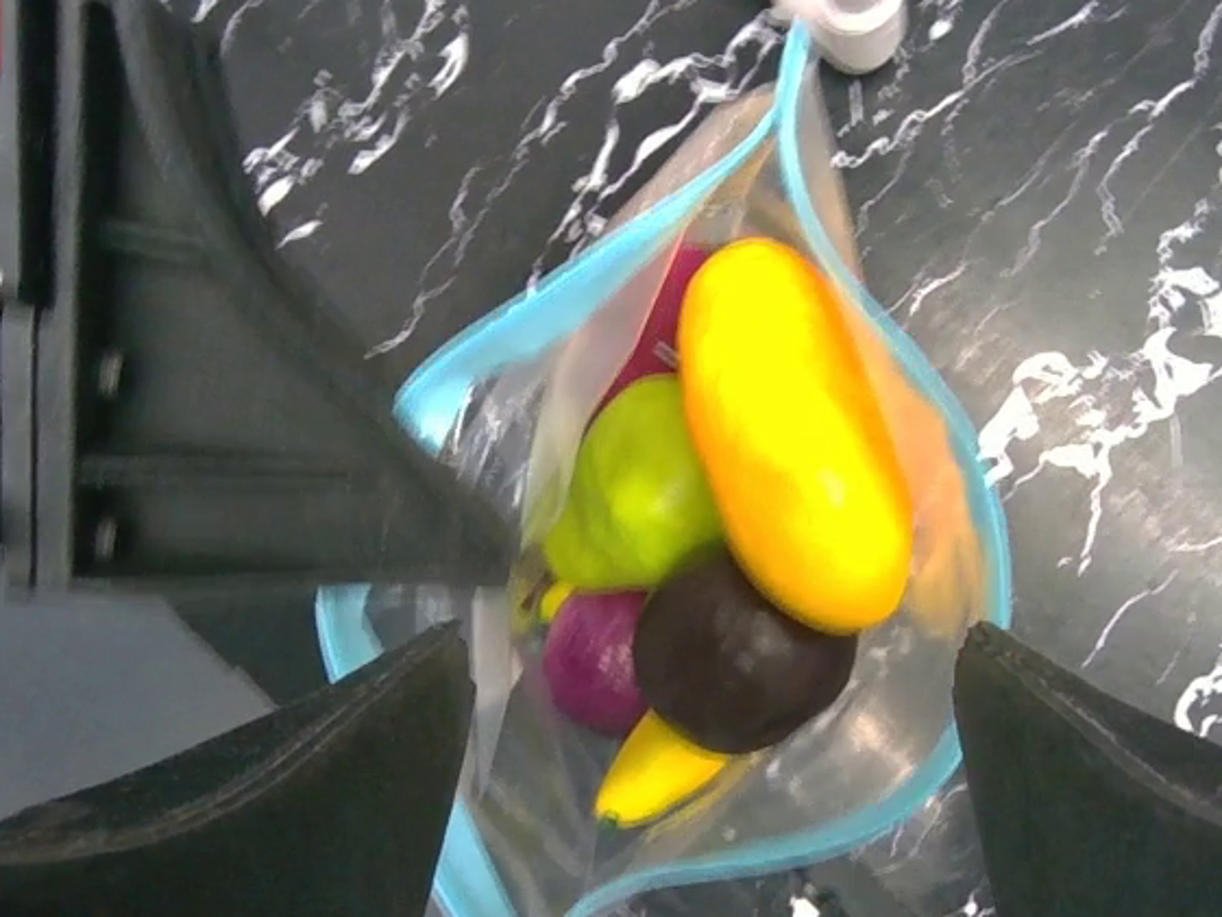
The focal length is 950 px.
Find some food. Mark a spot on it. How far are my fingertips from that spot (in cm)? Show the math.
Where the fingertips would meet: at (710, 638), depth ≈ 14.9 cm
Food: at (743, 671), depth ≈ 25.7 cm
Forward = object depth − fingertip depth = 25.7 − 14.9 = 10.8 cm
Right of the fingertips ≈ 0.8 cm
Down from the fingertips ≈ 2.3 cm
Distance = √(forward² + right² + down²) = √(10.8² + 0.8² + 2.3²) = 11.1 cm
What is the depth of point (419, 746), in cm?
12.1
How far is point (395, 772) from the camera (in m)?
0.11
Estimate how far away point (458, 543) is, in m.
0.19
